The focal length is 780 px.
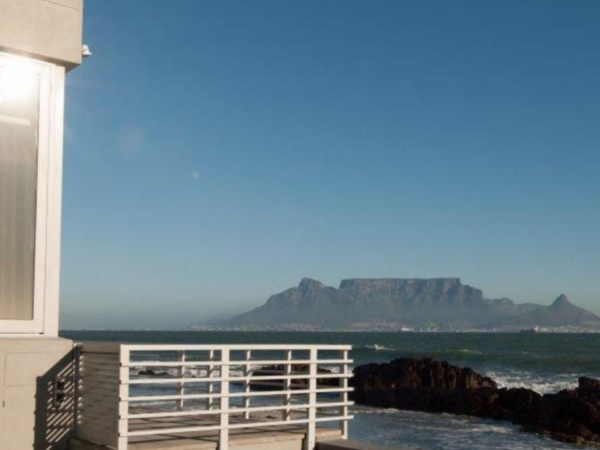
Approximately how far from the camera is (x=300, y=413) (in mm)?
9762

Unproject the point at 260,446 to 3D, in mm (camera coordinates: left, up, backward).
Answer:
(342, -1909, -6687)

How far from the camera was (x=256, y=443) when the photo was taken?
6.66 metres

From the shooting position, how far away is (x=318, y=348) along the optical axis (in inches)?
277

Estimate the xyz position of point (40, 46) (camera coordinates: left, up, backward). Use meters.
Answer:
(2.11, 1.45, -6.64)

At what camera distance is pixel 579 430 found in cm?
1795

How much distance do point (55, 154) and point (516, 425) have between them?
676 inches

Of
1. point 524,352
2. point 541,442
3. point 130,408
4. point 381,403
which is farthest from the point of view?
point 524,352

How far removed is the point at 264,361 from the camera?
243 inches

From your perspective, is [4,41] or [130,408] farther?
[130,408]

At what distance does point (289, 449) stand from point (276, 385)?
21.6 meters

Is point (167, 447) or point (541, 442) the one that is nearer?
point (167, 447)

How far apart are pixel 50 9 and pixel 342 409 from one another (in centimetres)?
454

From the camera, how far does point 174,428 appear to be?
20.1 feet

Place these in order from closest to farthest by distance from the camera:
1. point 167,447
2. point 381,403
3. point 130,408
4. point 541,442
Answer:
1. point 167,447
2. point 130,408
3. point 541,442
4. point 381,403

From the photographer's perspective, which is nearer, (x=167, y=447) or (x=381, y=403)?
(x=167, y=447)

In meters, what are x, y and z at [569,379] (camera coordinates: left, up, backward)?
(-13.06, -7.48, -36.80)

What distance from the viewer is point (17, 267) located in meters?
6.51

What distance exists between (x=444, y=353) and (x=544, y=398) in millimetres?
36518

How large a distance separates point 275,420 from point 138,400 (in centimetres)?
176

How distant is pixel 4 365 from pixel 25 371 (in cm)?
17

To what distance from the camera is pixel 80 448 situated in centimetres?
625

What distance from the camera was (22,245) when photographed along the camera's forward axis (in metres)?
6.55
